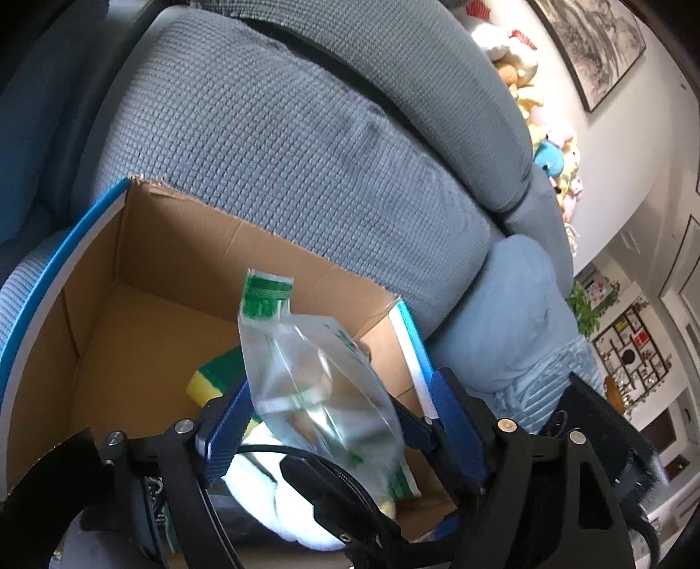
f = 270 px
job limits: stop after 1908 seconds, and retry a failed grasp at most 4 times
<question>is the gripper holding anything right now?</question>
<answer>yeah, it looks like it has a clear plastic bag with a green top between its jaws.</answer>
<question>Which of the point at 493,319 or the point at 416,395 is the shorter distance from the camera? Answer in JSON.</question>
<answer>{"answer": "point at 416,395"}</answer>
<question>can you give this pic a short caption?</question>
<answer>gripper reaching into a box by the couch</answer>
<question>Which one is closer to the lens, the point at 485,160 or the point at 209,452, in this image? Answer in JSON.</question>
<answer>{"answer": "point at 209,452"}</answer>
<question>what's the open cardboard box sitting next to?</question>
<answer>a blue-grey couch</answer>
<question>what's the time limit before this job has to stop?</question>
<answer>it has to stop after 1908 seconds.</answer>
<question>is the cardboard box located at 176,244 further away than 50 cm from cam
Answer in JSON.</question>
<answer>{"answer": false}</answer>
<question>What is the distance between the camera and the point at 521,217, in cm? Answer in JSON.</question>
<answer>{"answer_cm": 47.3}</answer>
